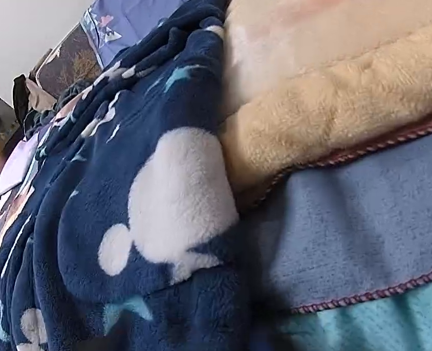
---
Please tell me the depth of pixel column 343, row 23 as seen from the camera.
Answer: 0.162 metres
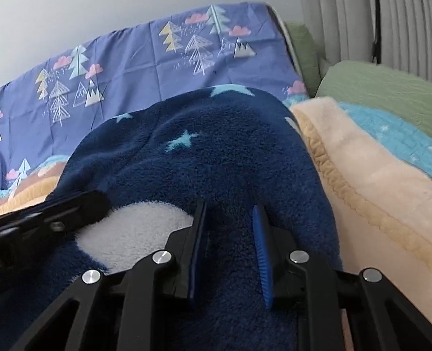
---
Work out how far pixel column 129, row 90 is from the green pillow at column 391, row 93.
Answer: 0.864 metres
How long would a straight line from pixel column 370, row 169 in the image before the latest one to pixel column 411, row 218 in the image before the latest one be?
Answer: 0.028 metres
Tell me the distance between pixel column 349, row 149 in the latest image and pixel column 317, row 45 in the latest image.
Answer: 0.991 metres
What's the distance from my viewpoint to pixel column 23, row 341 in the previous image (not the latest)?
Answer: 0.171 metres
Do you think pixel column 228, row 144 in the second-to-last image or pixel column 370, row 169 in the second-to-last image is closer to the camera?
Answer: pixel column 370, row 169 in the second-to-last image
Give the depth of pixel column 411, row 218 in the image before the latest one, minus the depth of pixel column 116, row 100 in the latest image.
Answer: -0.711 metres
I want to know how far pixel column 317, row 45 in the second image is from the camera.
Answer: 1.041 metres
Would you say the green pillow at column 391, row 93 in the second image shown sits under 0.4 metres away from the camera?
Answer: no
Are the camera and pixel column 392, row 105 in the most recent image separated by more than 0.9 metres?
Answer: no
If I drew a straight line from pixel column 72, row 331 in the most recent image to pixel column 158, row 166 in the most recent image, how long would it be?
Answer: 0.101 metres
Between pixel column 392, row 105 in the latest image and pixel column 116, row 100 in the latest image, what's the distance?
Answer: 0.891 metres
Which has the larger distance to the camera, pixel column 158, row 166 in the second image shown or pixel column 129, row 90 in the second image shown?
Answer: pixel column 129, row 90 in the second image shown
